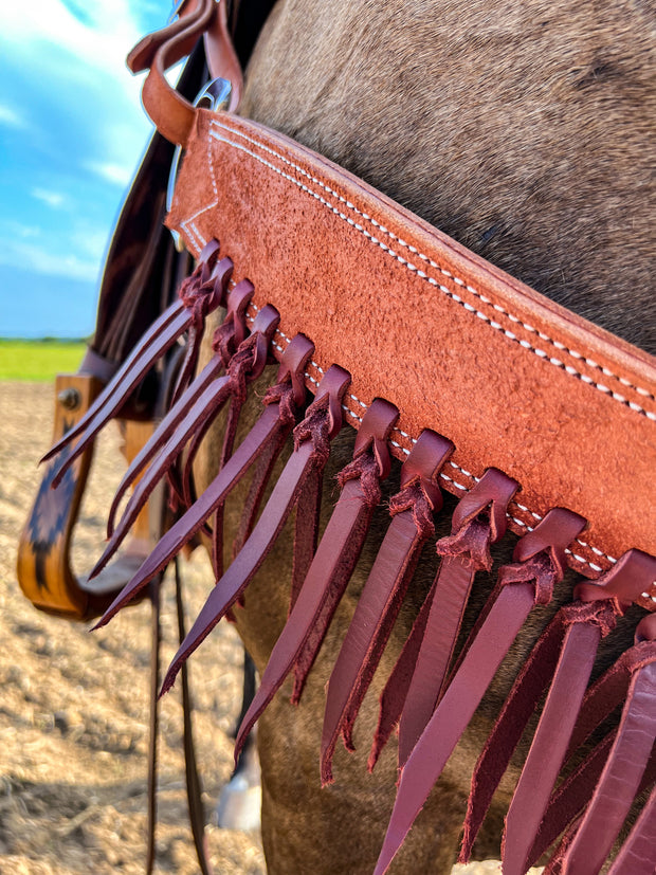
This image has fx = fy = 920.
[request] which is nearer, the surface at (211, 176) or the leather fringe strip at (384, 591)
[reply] The leather fringe strip at (384, 591)
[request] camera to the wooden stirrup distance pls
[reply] 568 mm
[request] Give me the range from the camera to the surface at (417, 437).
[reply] 297 mm
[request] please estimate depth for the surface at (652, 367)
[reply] 258 mm
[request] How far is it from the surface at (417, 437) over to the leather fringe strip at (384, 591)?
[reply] 52 mm
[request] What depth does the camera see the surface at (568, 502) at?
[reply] 272 mm
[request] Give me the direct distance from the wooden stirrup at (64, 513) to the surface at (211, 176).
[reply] 269 mm
